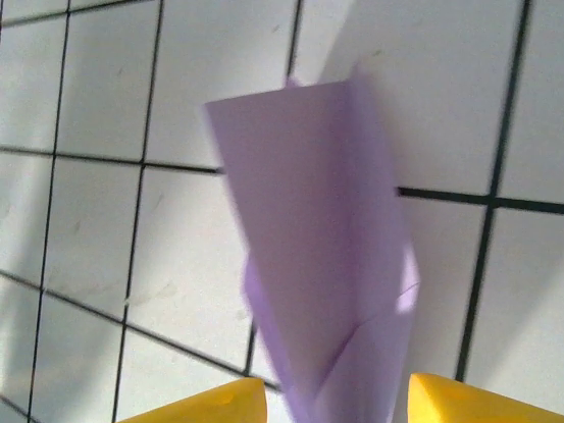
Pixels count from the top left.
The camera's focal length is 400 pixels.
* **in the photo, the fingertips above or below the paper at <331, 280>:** Below.
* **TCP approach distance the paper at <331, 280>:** 0.067 m.
